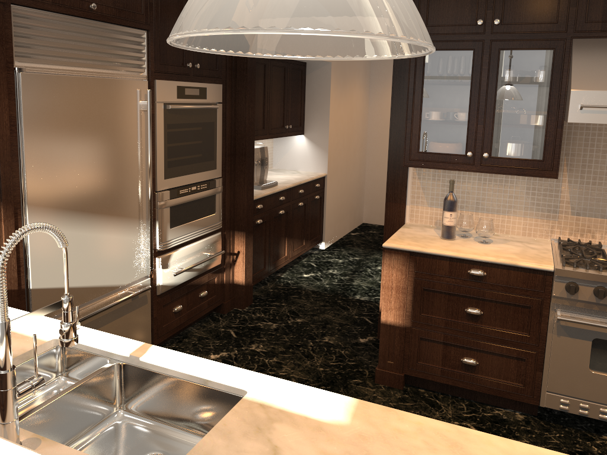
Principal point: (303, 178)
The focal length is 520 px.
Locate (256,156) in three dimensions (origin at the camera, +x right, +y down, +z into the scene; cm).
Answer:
(-44, -21, 491)

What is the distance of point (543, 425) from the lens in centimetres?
291

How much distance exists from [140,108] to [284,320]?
80.2 inches

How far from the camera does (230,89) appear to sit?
4060mm

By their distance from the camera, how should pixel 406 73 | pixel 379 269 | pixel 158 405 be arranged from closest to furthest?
pixel 158 405 < pixel 406 73 < pixel 379 269

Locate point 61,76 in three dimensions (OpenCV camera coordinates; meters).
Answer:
(-1.20, -0.51, 2.60)

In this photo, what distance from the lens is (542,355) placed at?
2.88m

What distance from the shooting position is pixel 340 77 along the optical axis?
617 centimetres

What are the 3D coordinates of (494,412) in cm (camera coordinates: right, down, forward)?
(110, 135, 302)

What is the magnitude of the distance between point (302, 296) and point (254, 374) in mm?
3118

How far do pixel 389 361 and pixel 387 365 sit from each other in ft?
0.10

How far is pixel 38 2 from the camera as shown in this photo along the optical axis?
2448 millimetres

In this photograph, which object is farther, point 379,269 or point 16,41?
point 379,269

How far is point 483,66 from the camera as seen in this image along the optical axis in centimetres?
310

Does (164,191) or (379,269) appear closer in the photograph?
(164,191)

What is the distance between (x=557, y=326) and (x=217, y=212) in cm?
240

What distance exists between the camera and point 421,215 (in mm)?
3667

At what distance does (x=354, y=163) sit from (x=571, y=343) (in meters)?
4.38

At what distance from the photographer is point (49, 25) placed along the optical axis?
2539 mm

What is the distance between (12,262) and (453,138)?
2.50m

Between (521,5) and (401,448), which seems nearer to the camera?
(401,448)

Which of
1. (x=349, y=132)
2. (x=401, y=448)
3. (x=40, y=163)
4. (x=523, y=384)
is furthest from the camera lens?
(x=349, y=132)

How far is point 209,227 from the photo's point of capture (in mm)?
3907
